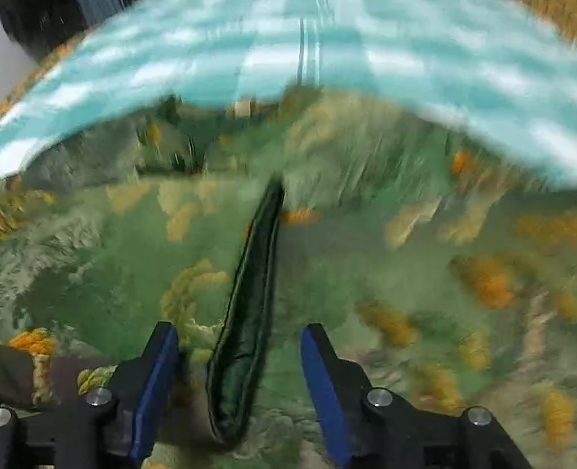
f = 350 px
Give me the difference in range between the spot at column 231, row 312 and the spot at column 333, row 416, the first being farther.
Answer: 2.0 inches.
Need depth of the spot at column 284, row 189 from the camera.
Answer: 7.8 inches.
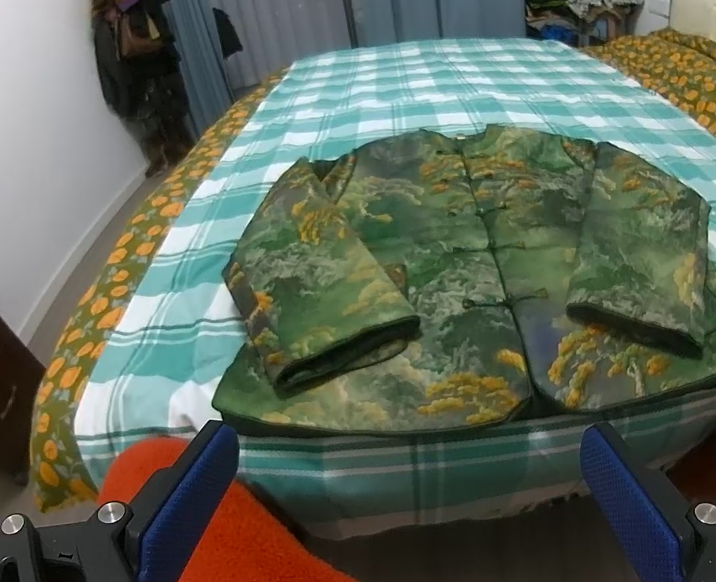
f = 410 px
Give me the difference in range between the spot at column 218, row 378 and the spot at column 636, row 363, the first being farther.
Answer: 5.0 inches.
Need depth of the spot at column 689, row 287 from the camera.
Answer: 12.4 inches.
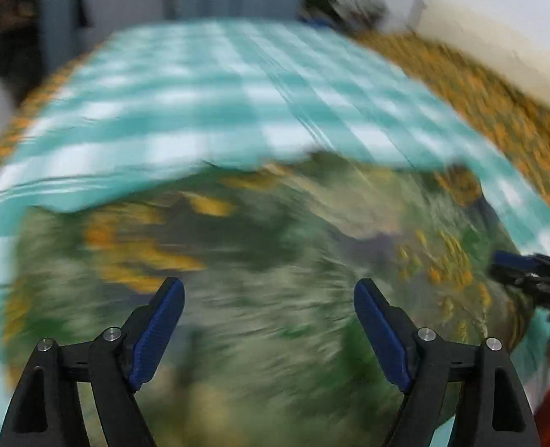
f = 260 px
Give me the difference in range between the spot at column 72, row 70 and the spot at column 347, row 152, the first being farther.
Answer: 5.9 inches.
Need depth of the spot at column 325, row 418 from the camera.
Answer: 5.4 inches.
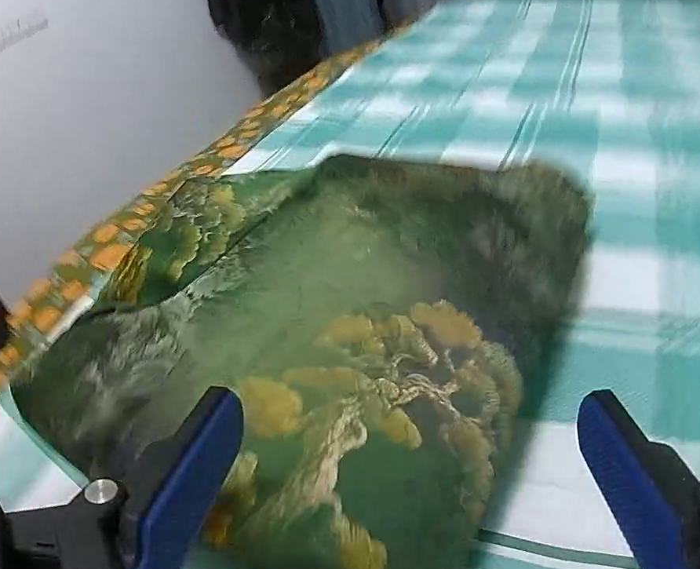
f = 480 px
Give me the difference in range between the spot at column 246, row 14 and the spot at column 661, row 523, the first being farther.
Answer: 77.3 inches.
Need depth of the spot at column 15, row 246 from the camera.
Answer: 62.2 inches.
